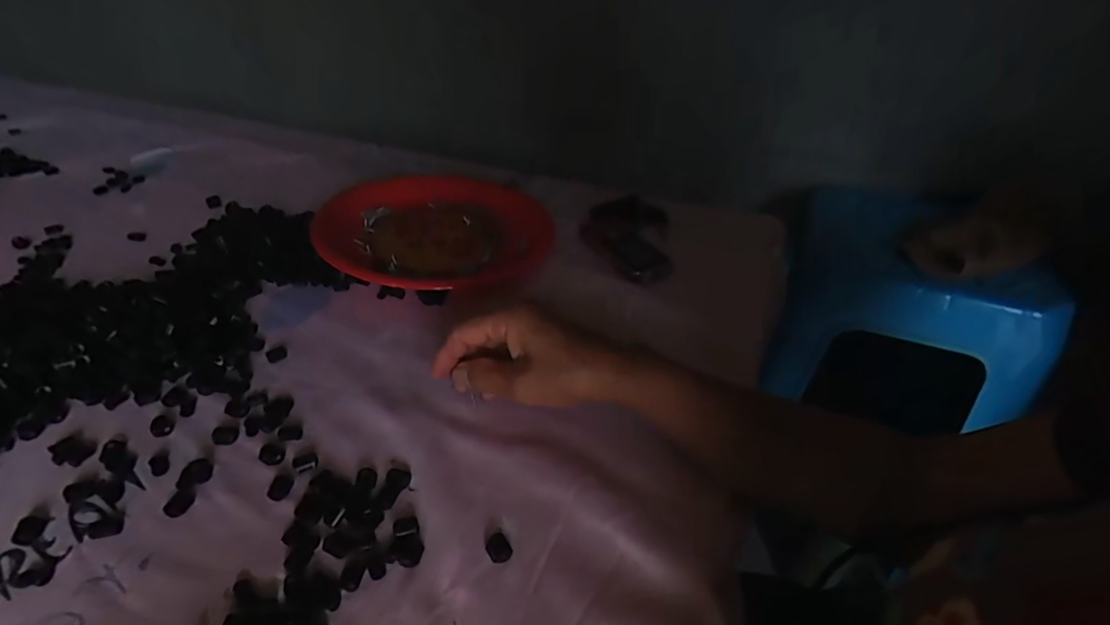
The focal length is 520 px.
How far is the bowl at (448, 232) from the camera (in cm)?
61.3
